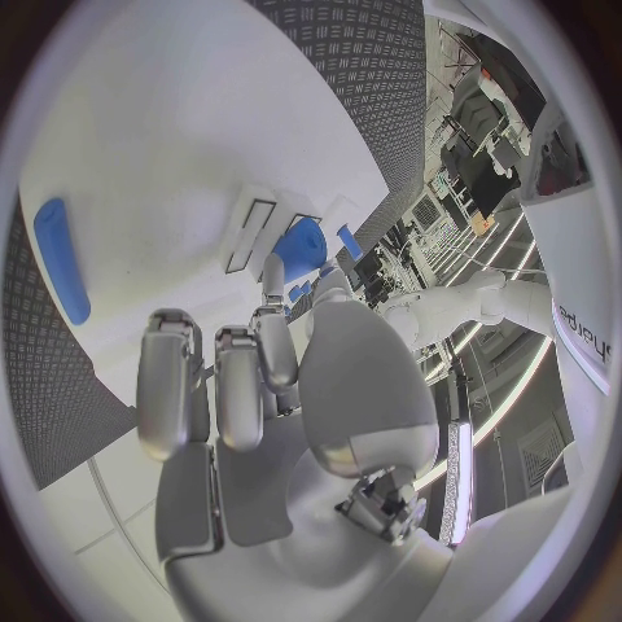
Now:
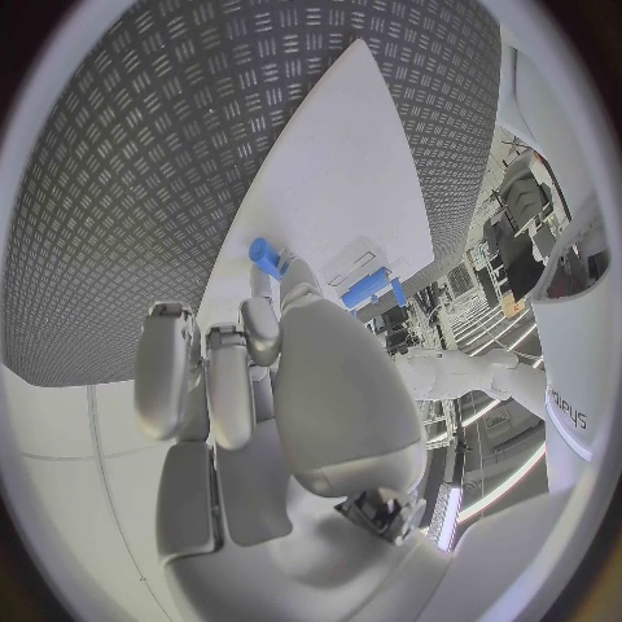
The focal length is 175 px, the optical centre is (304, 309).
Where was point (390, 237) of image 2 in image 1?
[300, 170]
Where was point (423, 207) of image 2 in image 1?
[337, 107]
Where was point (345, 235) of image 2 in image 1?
[208, 193]
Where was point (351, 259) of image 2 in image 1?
[238, 224]
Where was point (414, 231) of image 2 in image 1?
[339, 151]
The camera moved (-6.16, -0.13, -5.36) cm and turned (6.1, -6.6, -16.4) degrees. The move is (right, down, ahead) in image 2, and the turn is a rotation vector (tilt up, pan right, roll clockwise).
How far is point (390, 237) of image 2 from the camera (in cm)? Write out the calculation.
In image 1: (300, 170)
Lens distortion: too large to triangulate
Depth: about 16.8 cm
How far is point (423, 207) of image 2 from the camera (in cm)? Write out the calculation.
In image 1: (337, 107)
Lens distortion: too large to triangulate
Depth: about 14.1 cm
